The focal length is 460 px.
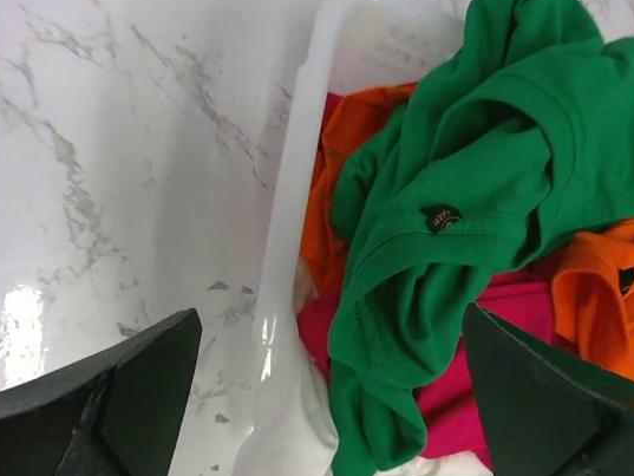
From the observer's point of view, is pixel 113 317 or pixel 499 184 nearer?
pixel 499 184

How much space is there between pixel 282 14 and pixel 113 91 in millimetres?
135

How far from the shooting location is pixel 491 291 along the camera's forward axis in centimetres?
25.1

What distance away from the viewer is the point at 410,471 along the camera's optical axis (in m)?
0.25

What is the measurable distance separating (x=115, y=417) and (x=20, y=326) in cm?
22.2

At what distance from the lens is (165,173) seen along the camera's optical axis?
1.011 ft

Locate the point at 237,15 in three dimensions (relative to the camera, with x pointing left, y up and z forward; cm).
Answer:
(5.5, 15.6, 33.3)

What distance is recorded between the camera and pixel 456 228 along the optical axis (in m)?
0.21

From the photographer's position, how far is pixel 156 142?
30.6 cm

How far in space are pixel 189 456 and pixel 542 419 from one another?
0.28 m

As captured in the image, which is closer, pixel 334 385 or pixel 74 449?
pixel 74 449

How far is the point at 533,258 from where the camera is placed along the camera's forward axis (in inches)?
9.41

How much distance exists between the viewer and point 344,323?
0.675ft

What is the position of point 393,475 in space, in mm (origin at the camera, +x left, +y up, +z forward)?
(-43, -132, 249)

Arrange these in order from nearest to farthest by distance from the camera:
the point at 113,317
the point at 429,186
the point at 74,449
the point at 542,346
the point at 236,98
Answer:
1. the point at 74,449
2. the point at 542,346
3. the point at 429,186
4. the point at 113,317
5. the point at 236,98

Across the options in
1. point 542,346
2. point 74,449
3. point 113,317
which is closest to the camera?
point 74,449

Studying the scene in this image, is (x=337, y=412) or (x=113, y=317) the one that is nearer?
(x=337, y=412)

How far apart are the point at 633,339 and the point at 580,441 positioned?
0.22 meters

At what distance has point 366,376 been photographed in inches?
8.16

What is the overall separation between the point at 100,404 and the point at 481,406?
0.10 metres

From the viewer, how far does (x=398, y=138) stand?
0.26 metres

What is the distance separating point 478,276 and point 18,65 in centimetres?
28.1

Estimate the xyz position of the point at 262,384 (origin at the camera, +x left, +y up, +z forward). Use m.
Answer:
(0.026, -0.071, 0.223)
